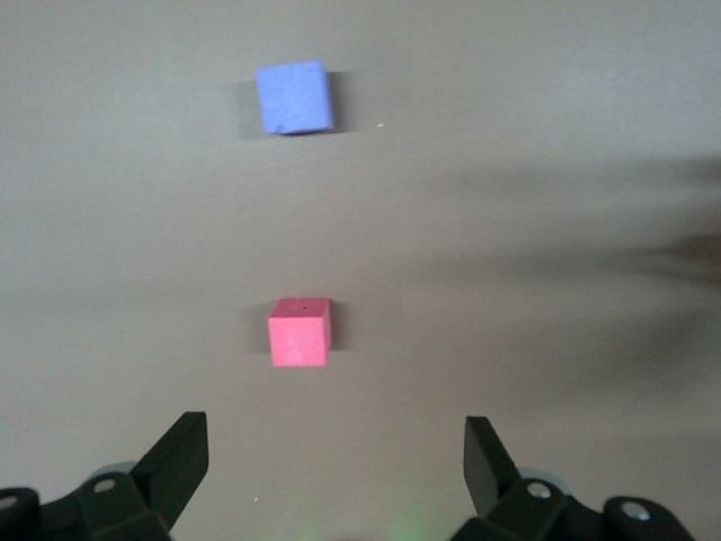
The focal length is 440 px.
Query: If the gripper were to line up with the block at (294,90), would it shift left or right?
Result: left
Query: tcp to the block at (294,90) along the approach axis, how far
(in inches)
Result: 10.3
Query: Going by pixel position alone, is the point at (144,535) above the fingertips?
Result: no
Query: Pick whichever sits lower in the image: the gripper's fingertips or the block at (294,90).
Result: the gripper's fingertips
